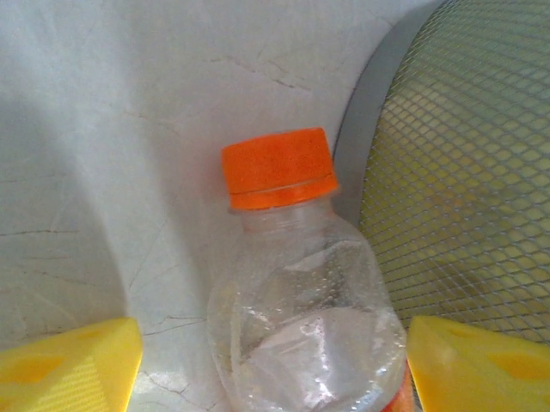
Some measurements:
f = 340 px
right or left: gripper position relative to the bin @ (x=464, y=172) in the photo? Left
So in this shot, is the bin @ (x=464, y=172) right or left of the orange cap @ (x=280, y=168)? Right
Is the gripper's fingertip position past the orange cap @ (x=280, y=168) after moving 0.03 m forward? True or false? True
Would the fingertips stop short of the bin @ (x=464, y=172) with the gripper advancing 0.009 m? True or false? True
